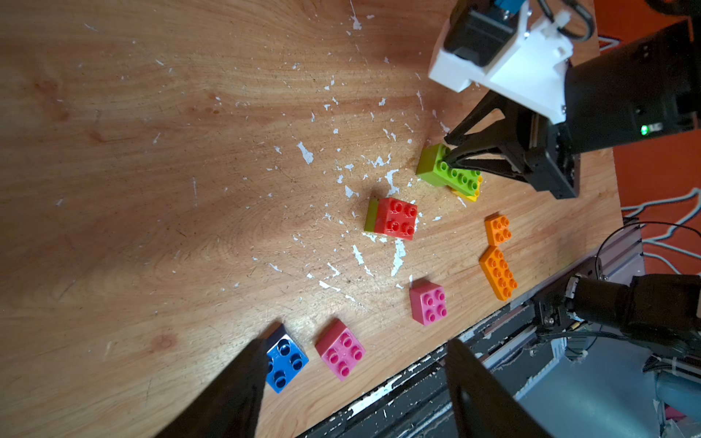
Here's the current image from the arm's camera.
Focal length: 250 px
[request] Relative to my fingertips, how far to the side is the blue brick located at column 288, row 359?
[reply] Probably 0.052 meters to the left.
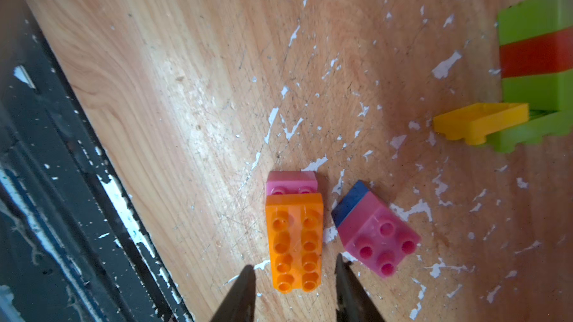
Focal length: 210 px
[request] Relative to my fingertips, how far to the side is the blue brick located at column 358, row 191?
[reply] Probably 0.040 meters to the right.
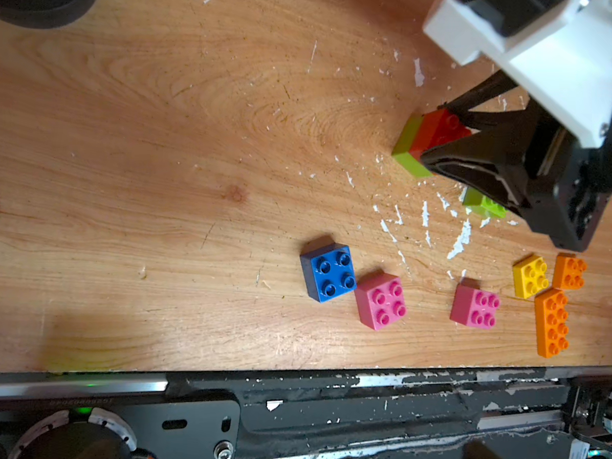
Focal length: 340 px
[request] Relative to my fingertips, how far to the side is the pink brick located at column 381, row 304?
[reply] Probably 0.073 meters to the right.
